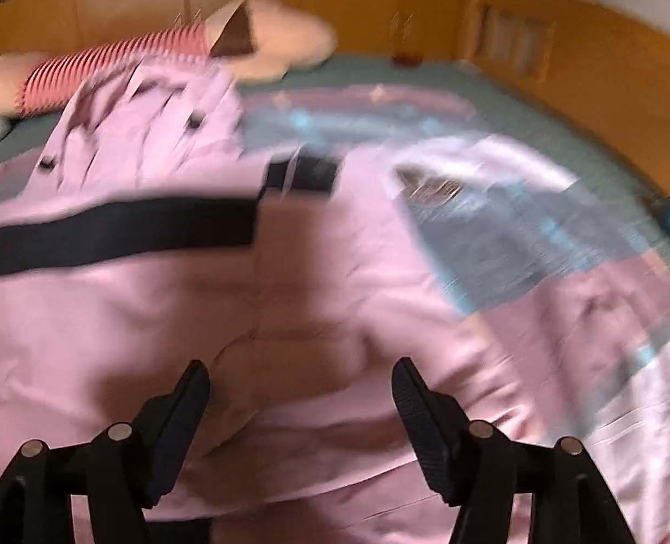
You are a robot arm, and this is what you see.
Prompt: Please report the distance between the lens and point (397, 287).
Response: Its depth is about 0.188 meters.

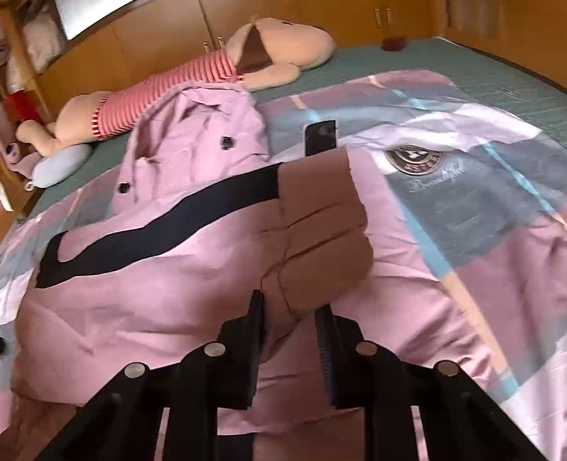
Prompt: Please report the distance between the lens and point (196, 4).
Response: Its depth is about 0.765 meters.

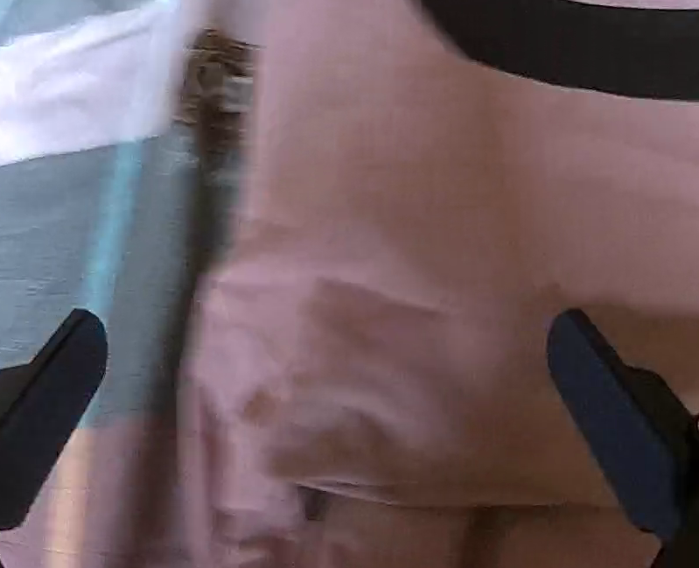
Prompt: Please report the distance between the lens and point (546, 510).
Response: Its depth is about 0.145 meters.

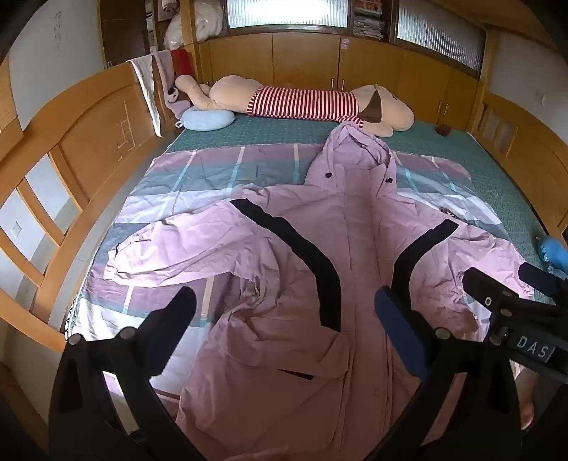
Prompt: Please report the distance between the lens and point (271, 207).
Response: Its depth is about 0.534 meters.

